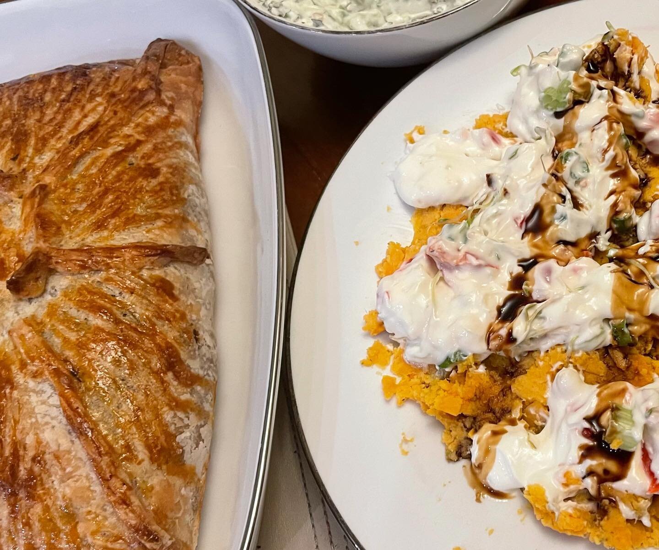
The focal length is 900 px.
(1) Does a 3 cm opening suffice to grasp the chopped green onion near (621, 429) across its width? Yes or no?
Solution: yes
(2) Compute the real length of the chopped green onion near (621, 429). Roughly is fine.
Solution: 2 cm
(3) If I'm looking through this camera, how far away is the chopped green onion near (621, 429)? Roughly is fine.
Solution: 37 cm
